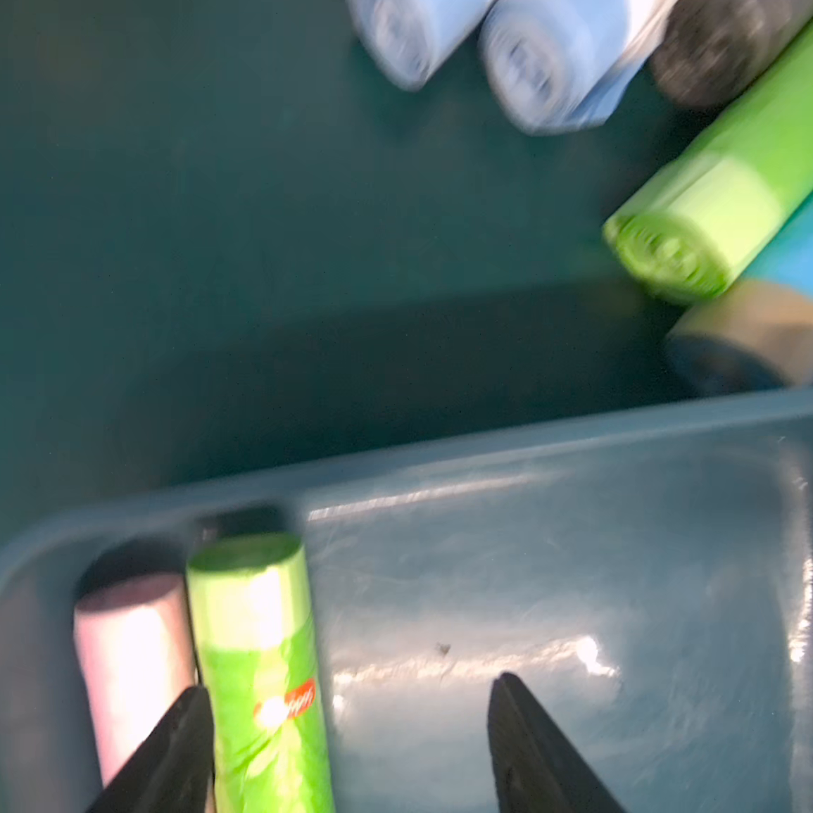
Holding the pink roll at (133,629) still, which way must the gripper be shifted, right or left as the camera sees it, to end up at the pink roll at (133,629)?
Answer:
left
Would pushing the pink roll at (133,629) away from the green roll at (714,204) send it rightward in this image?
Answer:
no
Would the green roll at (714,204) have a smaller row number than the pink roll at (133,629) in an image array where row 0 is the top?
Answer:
yes
